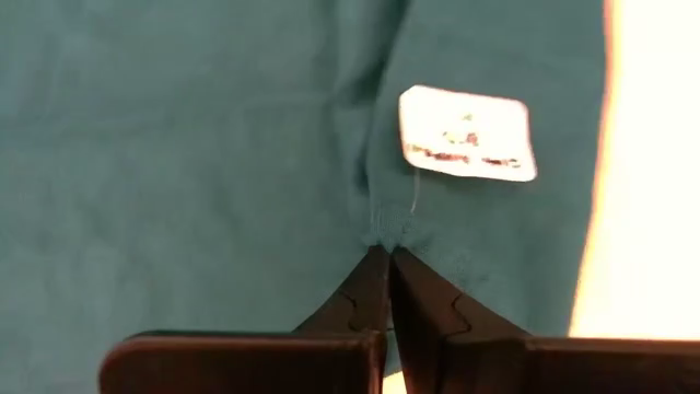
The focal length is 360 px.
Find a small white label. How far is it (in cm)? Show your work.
Position in the image: (465, 130)
Endpoints: (400, 125), (530, 144)
Span in pixels = √((530 - 400)² + (144 - 125)²) = 131 px
True span ≈ 5.5 cm
Distance from the camera = focal length × true span / span in pixels = 360 × 5.5 / 131 = 15.1 cm
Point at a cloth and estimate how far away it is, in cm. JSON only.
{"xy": [208, 176], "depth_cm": 14.6}
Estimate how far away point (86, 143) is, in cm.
14.5
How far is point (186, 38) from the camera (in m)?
0.15
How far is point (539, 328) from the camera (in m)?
0.14
